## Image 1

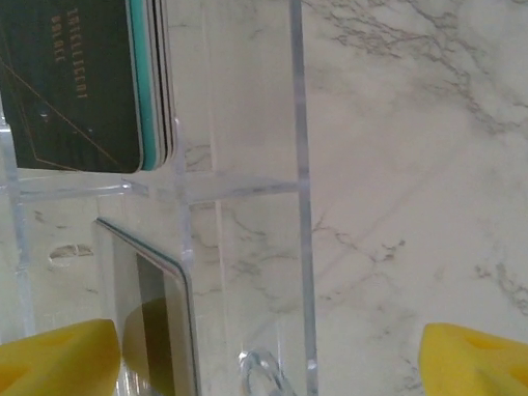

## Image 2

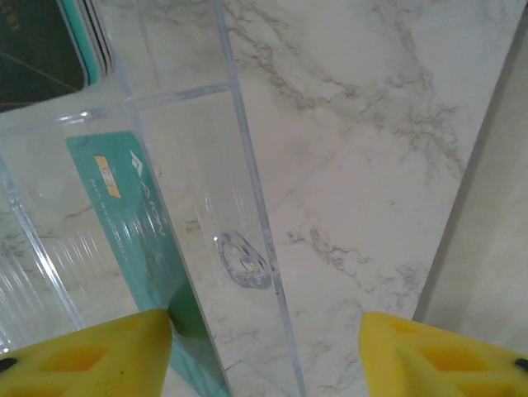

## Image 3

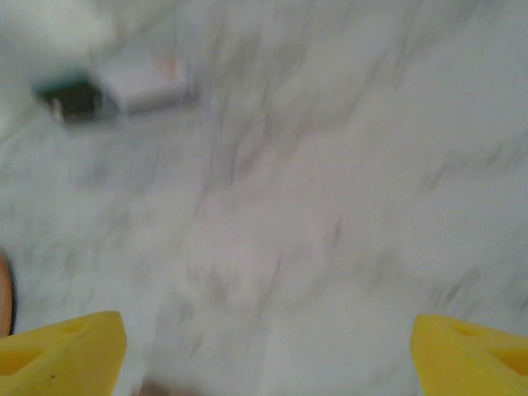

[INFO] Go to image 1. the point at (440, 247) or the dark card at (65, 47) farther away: point at (440, 247)
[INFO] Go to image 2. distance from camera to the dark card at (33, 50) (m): 0.119
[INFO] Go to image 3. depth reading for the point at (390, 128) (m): 0.255
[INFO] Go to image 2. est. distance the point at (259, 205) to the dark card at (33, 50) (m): 0.128
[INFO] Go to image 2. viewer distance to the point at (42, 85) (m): 0.123
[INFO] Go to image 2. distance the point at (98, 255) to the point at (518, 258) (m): 0.380
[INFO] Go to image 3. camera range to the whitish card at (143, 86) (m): 0.287
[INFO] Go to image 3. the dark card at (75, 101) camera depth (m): 0.321
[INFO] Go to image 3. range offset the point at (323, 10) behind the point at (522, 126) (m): 0.096
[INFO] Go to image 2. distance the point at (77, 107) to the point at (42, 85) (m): 0.014
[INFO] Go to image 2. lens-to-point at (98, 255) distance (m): 0.152
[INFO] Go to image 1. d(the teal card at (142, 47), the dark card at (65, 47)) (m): 0.020
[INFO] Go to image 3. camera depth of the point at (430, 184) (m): 0.232
